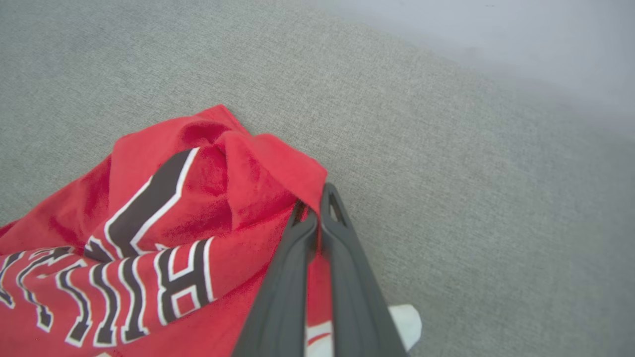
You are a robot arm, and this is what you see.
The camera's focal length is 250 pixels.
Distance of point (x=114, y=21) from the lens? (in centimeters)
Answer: 24.0 centimeters
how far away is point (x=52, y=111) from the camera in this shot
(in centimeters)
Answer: 20.3 centimeters
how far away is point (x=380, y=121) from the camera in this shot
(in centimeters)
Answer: 20.9 centimeters
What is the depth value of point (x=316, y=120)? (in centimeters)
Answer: 20.7 centimeters
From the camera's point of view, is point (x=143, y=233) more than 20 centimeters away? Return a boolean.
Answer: False
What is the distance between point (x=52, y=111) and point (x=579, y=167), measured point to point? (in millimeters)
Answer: 476 millimeters
